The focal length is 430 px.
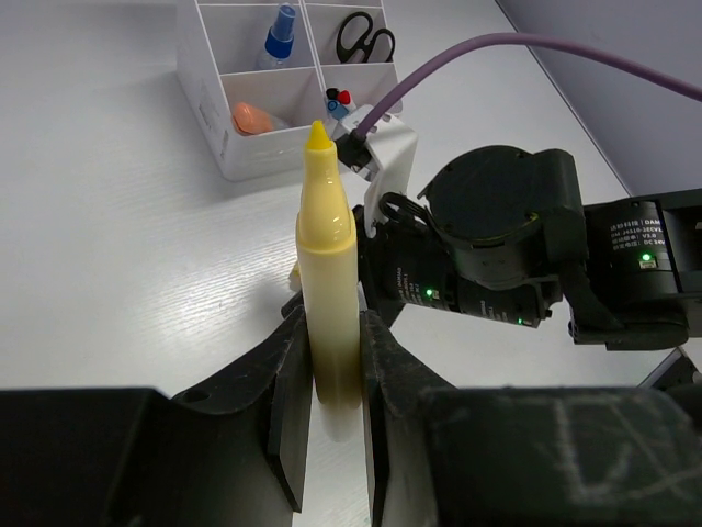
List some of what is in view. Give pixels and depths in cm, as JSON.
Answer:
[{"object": "orange eraser", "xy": [252, 118], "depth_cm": 34.6}, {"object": "yellow marker", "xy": [326, 275], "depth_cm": 9.8}, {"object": "tray", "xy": [203, 99], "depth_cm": 38.3}, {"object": "blue bottle", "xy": [280, 33], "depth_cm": 35.5}]

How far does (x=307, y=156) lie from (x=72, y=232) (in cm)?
32.8

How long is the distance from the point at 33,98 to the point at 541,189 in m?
0.42

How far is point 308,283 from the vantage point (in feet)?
0.33

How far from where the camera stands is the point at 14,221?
0.33m

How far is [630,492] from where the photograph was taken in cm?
2.9

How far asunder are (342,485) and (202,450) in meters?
0.35

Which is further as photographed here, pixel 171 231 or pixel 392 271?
pixel 171 231

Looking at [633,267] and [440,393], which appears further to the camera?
[633,267]

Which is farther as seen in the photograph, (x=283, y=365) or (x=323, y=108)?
(x=323, y=108)

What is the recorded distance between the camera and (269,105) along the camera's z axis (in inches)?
15.86

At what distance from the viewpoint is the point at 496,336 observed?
471 millimetres

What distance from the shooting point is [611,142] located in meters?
0.75

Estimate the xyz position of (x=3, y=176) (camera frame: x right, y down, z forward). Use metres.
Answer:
(-0.275, -0.073, 0.334)

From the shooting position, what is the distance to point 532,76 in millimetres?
717

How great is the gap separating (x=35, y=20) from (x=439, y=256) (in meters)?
0.43

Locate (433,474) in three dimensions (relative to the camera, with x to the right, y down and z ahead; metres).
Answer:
(0.006, 0.015, 0.031)

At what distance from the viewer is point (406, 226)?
0.29m
